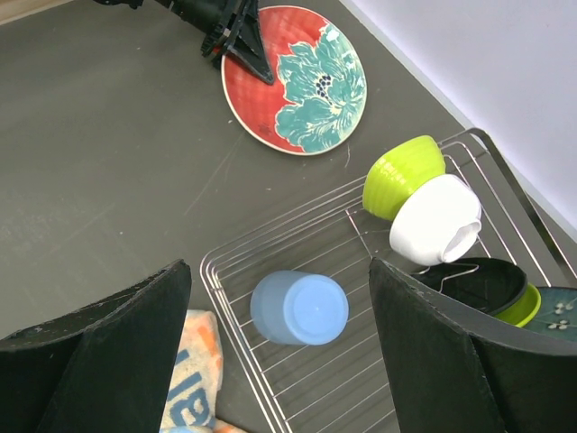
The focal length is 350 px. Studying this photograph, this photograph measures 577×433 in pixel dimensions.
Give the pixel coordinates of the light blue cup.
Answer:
[299,308]

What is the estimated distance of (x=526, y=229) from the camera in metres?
0.565

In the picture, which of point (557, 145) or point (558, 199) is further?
point (558, 199)

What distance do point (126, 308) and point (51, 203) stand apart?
0.422 metres

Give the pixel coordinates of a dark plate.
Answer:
[478, 284]

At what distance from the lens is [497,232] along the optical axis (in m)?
0.549

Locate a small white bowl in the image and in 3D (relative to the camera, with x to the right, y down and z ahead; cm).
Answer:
[436, 219], at (15.3, 0.0, 36.4)

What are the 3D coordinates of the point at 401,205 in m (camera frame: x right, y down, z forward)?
(0.125, -0.016, 0.390)

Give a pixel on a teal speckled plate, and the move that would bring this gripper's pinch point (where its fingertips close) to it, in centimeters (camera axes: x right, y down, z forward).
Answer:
(559,311), offset (30.9, 8.4, 24.5)

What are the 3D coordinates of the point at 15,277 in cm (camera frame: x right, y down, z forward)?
(-31.5, 6.7, 40.3)

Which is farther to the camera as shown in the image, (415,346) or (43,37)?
(43,37)

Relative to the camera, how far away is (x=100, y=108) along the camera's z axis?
1.544 ft

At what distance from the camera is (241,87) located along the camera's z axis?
48.9 centimetres

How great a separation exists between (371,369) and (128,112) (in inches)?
18.57

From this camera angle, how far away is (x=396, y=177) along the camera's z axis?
380 millimetres

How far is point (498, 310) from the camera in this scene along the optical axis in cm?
35.1

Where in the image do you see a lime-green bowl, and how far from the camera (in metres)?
[403, 174], 0.378 metres

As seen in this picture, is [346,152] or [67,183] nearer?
[67,183]

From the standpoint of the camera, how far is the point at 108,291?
0.419 meters

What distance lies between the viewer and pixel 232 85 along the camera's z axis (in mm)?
481

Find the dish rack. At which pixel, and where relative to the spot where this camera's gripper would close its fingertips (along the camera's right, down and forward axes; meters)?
[306,383], offset (0.027, 0.184, 0.289)

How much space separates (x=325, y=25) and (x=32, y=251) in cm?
50.4

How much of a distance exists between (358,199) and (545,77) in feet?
1.007
